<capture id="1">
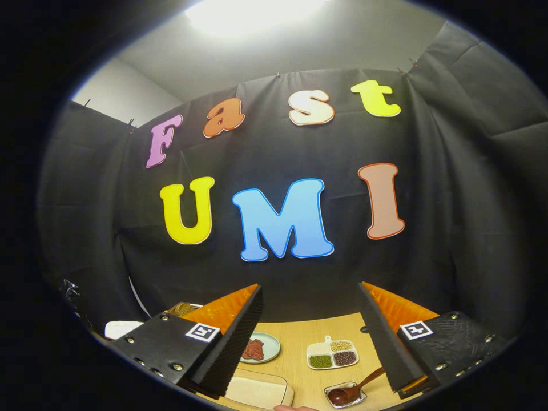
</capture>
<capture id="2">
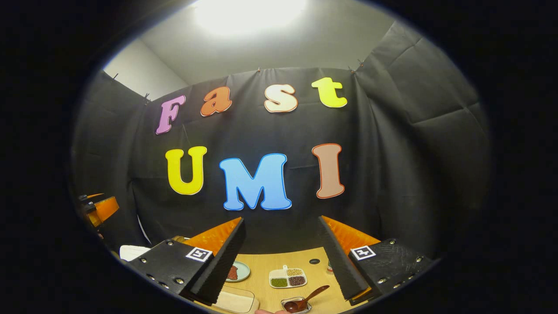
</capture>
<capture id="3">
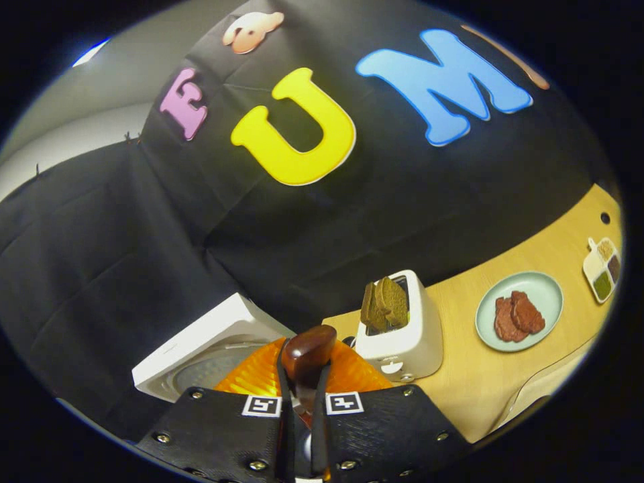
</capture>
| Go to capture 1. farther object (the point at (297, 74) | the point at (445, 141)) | point at (297, 74) |
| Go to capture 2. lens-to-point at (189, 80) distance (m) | 1.741 |
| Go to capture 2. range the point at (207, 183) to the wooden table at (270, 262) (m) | 0.579 |
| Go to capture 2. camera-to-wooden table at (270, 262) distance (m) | 0.524 |
